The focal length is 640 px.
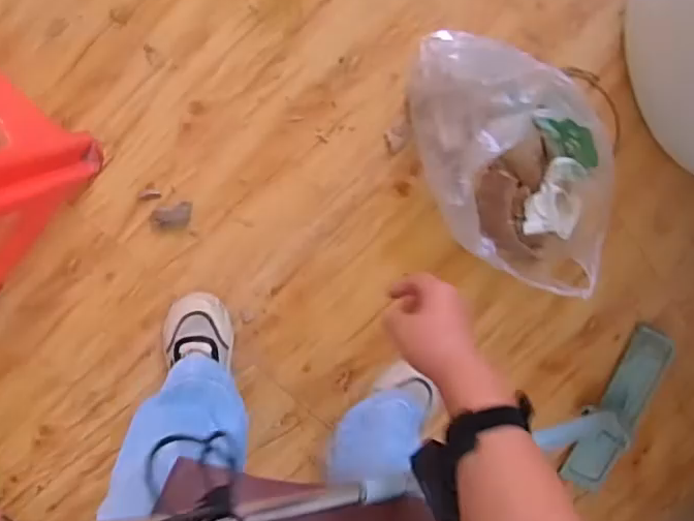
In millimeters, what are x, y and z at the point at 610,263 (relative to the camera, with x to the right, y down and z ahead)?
(451, 2, 1004)

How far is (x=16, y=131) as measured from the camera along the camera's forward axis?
65.4cm

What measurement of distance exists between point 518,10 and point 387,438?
0.633 m

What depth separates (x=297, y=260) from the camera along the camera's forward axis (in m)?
0.947

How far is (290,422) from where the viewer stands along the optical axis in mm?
1008

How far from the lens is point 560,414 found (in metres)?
1.077

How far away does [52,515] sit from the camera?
1.014m

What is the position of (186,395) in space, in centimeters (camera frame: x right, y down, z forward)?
(-21.6, 18.5, 83.6)

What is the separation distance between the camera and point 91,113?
0.854 metres

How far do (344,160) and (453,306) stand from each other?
1.407 feet

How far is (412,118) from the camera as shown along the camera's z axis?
89.4 centimetres

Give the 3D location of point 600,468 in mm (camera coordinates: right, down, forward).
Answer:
(492, 361, 1067)

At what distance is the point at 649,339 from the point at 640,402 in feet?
0.394

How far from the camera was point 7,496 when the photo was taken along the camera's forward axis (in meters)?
0.993

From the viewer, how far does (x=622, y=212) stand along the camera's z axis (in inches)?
38.52
